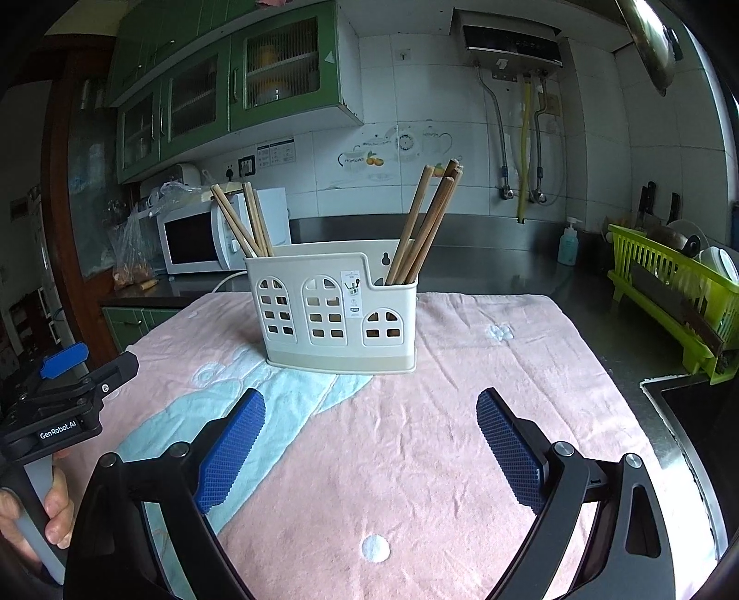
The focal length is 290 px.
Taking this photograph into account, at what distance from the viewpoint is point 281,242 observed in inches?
39.48

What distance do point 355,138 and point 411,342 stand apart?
925 mm

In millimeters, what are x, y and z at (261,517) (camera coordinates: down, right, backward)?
(157, -83, -167)

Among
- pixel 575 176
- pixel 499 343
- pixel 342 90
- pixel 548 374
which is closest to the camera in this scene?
pixel 548 374

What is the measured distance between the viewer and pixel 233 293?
63.0 centimetres

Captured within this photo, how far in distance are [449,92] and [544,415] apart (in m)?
1.070

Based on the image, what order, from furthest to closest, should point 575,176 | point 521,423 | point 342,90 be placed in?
point 575,176, point 342,90, point 521,423

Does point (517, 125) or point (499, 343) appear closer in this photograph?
point (499, 343)

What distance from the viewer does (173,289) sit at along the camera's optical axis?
2.593 ft

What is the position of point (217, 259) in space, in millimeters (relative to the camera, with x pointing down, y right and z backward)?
(-182, -499, -834)

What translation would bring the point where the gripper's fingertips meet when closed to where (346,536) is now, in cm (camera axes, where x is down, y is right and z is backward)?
(12.1, -1.7, -2.7)

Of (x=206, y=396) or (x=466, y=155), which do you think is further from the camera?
(x=466, y=155)

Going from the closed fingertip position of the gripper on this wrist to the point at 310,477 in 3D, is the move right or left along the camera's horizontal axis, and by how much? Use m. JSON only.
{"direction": "left", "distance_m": 0.050}

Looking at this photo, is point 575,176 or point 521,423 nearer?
point 521,423

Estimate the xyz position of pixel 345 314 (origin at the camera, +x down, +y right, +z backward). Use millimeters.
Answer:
(0, -24, -304)

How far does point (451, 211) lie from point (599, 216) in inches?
22.47

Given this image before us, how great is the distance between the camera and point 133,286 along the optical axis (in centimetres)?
88.0

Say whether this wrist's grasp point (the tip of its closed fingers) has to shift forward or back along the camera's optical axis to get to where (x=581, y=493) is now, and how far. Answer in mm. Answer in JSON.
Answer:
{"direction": "back", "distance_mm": 84}

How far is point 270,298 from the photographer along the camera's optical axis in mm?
315

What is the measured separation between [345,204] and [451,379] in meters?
0.907

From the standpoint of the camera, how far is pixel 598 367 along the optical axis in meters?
0.288

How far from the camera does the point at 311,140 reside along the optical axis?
949 millimetres

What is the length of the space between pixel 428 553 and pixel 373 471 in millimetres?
86

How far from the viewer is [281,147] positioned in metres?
0.976

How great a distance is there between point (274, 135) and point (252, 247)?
856mm

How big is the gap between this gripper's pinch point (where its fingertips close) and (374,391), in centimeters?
18.0

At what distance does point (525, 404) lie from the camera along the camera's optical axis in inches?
10.12
